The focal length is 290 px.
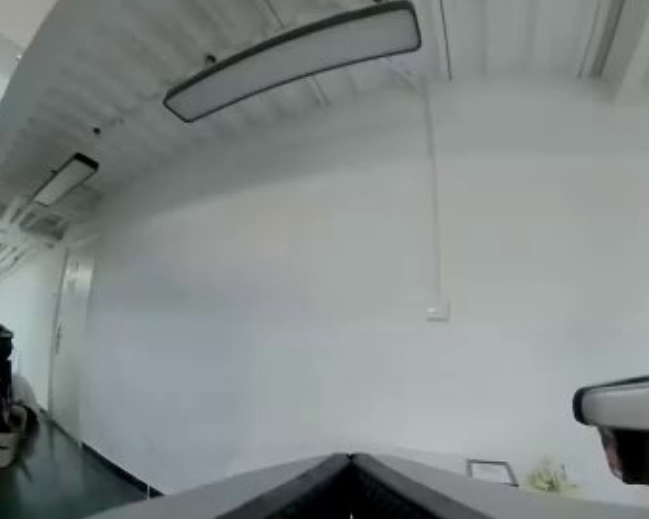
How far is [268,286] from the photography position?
1506 mm

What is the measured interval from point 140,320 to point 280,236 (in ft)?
4.214

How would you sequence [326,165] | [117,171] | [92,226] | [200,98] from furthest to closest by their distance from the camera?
1. [92,226]
2. [117,171]
3. [326,165]
4. [200,98]

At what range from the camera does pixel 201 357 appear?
61.47 inches

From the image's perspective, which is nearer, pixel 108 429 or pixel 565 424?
pixel 565 424

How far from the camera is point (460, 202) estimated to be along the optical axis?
1.230 m

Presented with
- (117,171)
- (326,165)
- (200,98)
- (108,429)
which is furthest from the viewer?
(117,171)

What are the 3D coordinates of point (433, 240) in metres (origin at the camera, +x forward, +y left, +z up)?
(1.225, -0.477, 0.094)

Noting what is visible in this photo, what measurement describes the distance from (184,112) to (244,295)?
1005mm

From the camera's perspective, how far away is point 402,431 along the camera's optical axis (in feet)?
3.324

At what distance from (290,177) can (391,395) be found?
1292 millimetres

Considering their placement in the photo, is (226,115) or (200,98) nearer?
(200,98)

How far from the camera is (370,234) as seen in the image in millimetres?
1358

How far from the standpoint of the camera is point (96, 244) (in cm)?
259.2

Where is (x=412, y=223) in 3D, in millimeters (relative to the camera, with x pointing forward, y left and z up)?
(1290, -398, 173)

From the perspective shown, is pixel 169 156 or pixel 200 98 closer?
pixel 200 98

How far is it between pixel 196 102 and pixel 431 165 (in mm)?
1166

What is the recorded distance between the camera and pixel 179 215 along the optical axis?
203.8cm

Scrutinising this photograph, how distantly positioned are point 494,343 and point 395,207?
0.753 m

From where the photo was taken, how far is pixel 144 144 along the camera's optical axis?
2.112 metres

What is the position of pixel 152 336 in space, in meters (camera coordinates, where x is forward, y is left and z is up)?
(1.809, 1.207, -0.492)

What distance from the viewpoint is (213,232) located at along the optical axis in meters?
1.816

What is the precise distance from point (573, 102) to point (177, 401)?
2.806m
